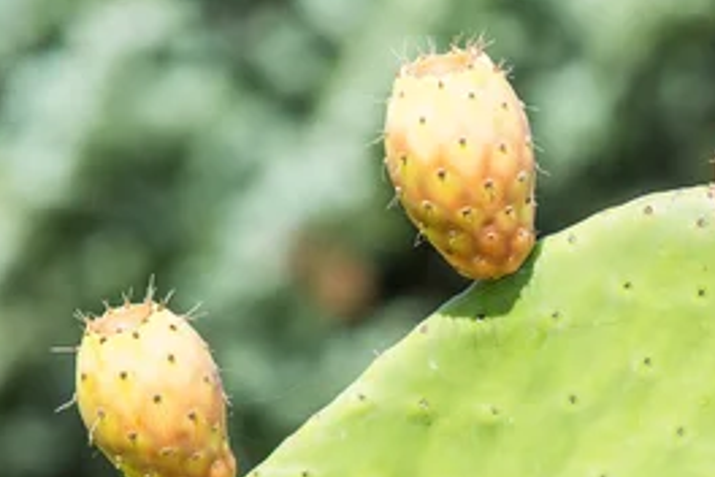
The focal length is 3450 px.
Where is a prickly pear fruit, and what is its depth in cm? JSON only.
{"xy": [464, 161], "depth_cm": 106.1}
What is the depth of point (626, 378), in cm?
111.2
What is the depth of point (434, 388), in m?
1.10
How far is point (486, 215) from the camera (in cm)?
107.0
